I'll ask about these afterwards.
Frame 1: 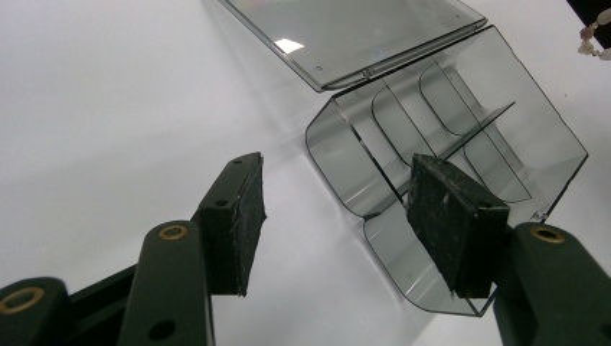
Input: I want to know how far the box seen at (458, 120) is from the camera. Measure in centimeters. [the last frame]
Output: around 25.3 centimetres
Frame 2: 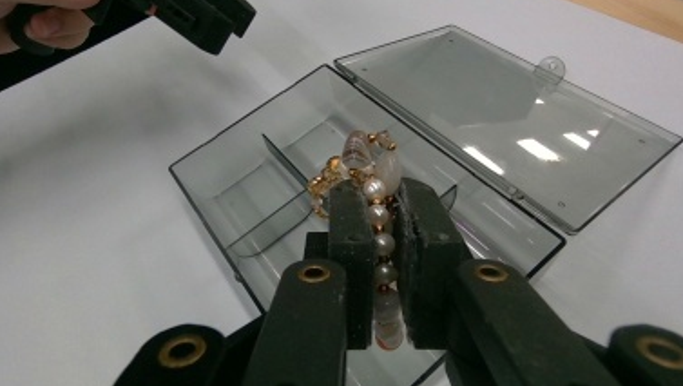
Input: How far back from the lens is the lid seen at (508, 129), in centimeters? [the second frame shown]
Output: around 26.1 centimetres
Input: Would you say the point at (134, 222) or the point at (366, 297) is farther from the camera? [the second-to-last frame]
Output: the point at (366, 297)
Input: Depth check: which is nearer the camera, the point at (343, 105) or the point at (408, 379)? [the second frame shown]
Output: the point at (408, 379)
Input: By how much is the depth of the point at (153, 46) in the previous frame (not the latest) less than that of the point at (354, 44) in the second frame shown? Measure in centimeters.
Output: 16.9 centimetres
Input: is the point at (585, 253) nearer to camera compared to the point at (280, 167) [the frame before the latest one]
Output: yep
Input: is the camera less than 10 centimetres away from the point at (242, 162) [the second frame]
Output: nope
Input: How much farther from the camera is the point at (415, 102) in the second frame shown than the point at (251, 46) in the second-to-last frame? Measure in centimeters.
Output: 9.3 centimetres
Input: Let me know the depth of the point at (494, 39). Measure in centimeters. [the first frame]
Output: around 24.0 centimetres
